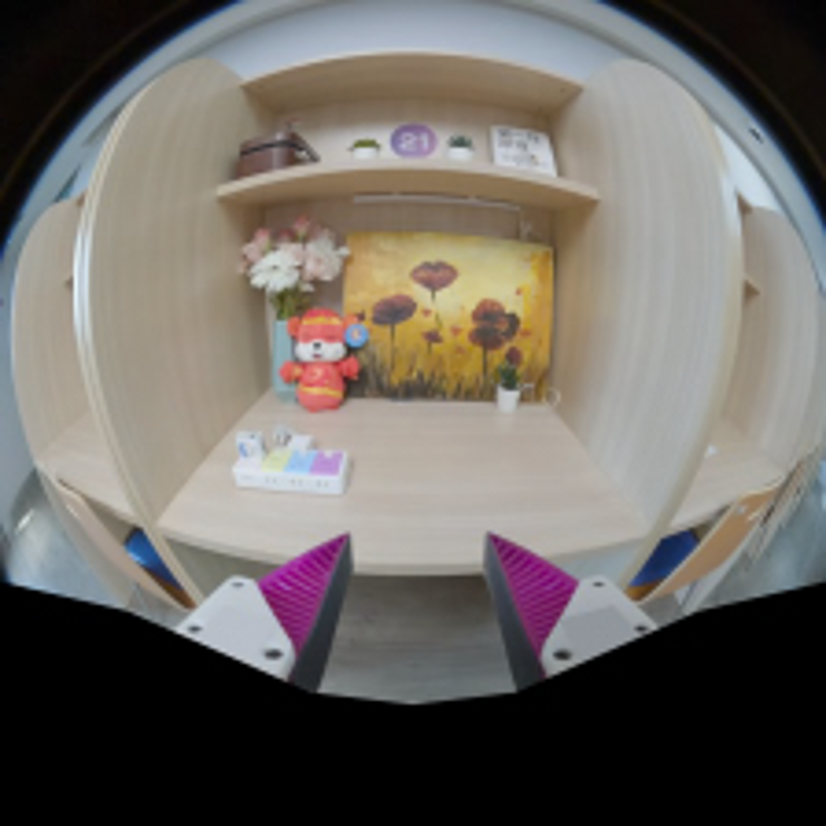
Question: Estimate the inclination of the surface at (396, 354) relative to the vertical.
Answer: About 12°.

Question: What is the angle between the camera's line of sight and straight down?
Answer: About 64°.

